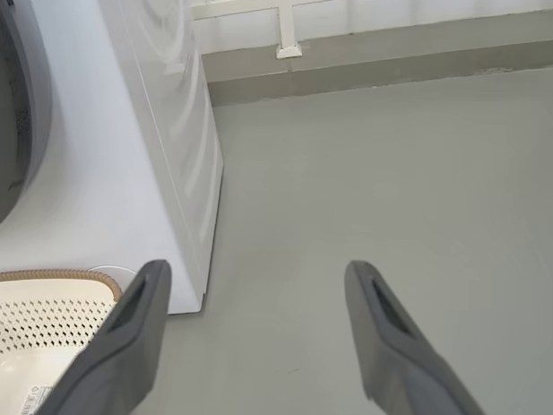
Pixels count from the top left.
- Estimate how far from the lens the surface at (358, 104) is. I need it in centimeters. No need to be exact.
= 121
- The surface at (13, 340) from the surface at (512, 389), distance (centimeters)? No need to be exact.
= 69
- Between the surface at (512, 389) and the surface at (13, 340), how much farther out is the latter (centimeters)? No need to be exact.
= 9
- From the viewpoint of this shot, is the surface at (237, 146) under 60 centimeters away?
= no
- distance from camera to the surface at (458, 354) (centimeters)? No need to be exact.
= 58
